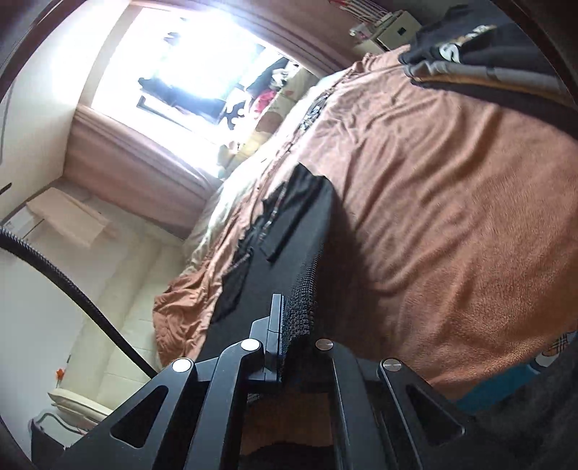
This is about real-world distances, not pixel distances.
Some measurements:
Kindly provide the distance between pixel (x=129, y=104) and pixel (x=134, y=300). Round it.
=> 1.9 m
depth from camera for pixel (x=372, y=235)
Round it.
=> 0.3 m
Can you tell me which is farther away, pixel (x=114, y=150) or pixel (x=129, y=104)?
=> pixel (x=129, y=104)
Would you say pixel (x=373, y=273) is behind pixel (x=134, y=300), depth-wise, from the camera's view? Write 1 for yes and 0 for no.
=> 0
Please tell me the depth of pixel (x=122, y=286) as seen from the camera. Round it.
=> 1.4 m
